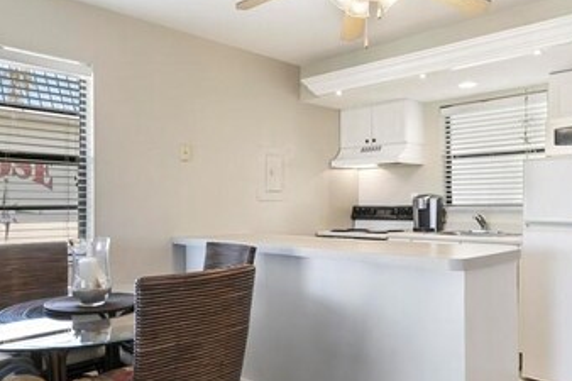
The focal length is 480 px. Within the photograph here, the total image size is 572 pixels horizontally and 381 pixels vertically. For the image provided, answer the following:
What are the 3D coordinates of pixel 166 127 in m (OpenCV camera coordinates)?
(-0.92, -0.48, 3.73)

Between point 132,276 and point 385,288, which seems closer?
point 385,288

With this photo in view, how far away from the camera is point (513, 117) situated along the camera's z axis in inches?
164

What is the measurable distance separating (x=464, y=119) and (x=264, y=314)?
2689 mm

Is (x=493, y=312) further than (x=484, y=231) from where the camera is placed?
No

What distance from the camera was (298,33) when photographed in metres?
3.82

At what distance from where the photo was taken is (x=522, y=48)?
3.17m

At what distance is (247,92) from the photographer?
4.31 metres

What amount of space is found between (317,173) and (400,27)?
1751 mm

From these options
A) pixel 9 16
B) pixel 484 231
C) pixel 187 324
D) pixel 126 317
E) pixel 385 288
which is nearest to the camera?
pixel 187 324

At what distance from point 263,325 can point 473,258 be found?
5.07 feet

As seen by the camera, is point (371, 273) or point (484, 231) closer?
point (371, 273)

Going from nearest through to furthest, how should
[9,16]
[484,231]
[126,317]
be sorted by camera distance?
1. [126,317]
2. [9,16]
3. [484,231]

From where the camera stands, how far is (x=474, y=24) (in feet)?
11.5

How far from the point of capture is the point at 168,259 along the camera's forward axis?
373 centimetres

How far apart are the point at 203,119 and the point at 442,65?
1.92 metres

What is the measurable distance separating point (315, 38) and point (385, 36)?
56 centimetres

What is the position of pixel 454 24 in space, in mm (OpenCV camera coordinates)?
(1263, -1242, 3587)

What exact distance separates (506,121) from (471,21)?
110 cm

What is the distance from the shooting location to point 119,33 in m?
3.48

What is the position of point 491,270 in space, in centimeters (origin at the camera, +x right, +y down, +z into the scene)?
(101, 39, 234)

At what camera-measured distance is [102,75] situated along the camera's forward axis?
339 cm

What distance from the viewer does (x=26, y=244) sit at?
2684 mm
